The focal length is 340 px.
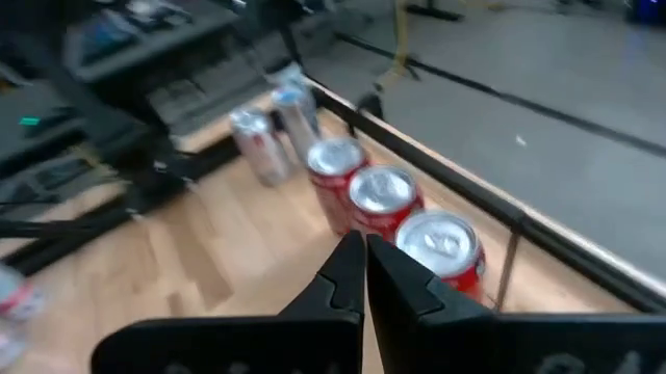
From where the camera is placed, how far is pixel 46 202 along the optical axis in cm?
234.4

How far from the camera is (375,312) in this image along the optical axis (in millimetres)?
89

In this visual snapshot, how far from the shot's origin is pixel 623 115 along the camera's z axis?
1.673m

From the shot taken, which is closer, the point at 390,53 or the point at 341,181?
the point at 341,181

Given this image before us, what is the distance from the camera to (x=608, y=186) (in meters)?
1.416

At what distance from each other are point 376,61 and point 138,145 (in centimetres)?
244.2

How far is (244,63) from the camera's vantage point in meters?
3.307

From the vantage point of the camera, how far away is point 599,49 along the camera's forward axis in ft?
6.923

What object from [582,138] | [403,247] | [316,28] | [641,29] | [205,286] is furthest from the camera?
[316,28]

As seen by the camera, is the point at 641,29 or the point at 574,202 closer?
the point at 574,202

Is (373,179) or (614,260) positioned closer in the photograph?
(373,179)

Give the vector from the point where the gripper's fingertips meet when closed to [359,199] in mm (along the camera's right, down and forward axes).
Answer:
(6, -8, 169)

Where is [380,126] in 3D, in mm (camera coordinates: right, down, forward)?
(73, -109, 605)

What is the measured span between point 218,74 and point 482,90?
2.440 metres

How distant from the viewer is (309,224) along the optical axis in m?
0.498

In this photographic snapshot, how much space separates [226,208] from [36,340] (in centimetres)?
31.1

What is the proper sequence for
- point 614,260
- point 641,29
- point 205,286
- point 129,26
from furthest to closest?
1. point 641,29
2. point 129,26
3. point 205,286
4. point 614,260

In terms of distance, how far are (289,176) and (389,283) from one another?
0.525m

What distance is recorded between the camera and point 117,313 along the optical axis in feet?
1.536

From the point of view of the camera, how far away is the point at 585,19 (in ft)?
7.883

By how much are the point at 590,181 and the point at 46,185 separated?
3479mm

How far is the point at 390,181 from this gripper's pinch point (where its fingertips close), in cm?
17.9

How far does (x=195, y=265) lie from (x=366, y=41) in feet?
9.716

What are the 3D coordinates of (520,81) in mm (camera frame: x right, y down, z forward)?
(1124, -654, 2072)

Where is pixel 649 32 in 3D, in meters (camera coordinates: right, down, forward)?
(1.950, -0.971, 2.101)

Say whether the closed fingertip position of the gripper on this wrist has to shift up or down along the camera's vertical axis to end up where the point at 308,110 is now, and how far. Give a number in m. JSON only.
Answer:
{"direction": "up", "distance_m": 0.139}

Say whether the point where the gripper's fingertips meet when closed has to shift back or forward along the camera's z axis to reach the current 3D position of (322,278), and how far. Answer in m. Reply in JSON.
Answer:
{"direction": "back", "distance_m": 0.037}
